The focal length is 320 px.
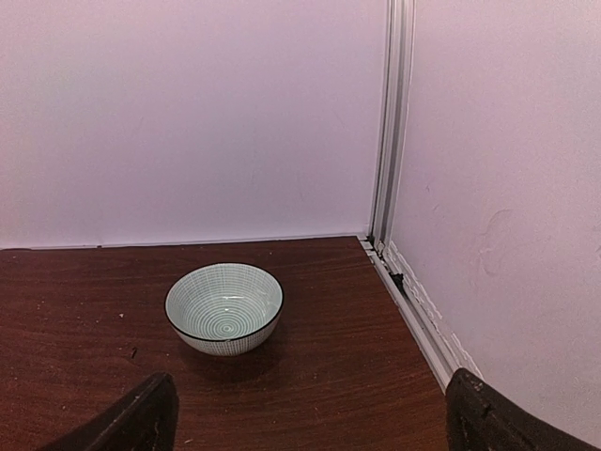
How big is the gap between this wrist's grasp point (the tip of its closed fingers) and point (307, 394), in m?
0.188

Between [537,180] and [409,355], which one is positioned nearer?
[537,180]

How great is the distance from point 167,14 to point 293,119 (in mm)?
243

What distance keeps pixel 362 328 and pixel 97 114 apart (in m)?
0.469

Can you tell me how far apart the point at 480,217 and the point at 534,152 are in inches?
3.90

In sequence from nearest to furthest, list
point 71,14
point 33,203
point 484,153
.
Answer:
point 484,153
point 71,14
point 33,203

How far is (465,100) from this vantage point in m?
0.301

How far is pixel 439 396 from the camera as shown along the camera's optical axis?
0.246 metres

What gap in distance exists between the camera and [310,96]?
0.433 meters

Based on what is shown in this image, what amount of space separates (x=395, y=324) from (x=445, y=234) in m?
0.126

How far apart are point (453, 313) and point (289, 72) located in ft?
1.259

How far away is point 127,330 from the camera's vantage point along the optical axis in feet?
1.000

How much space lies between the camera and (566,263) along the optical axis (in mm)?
189

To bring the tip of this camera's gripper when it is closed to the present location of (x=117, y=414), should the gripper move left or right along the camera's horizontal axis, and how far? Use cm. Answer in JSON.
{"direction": "left", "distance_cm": 5.0}

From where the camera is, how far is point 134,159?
42.9 cm

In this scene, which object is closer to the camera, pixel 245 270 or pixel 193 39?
pixel 245 270

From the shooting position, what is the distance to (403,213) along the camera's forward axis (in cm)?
47.5

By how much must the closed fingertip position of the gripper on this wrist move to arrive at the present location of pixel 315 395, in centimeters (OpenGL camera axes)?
(0.8, -9.6, -16.1)

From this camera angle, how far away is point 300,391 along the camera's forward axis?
0.842ft

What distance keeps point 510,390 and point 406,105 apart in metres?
0.389

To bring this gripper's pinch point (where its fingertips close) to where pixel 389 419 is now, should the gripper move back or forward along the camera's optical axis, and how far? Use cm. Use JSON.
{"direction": "forward", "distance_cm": 13.6}

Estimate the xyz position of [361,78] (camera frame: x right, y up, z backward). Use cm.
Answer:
(8.2, 21.3, -43.0)

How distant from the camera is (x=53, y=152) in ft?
1.298

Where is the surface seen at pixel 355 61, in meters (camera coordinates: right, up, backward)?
(0.073, 0.235, -0.418)

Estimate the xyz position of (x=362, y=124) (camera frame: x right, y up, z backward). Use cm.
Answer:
(8.6, 15.0, -46.1)

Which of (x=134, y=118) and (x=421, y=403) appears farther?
(x=134, y=118)

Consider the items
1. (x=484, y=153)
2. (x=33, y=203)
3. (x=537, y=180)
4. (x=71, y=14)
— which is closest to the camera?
(x=537, y=180)
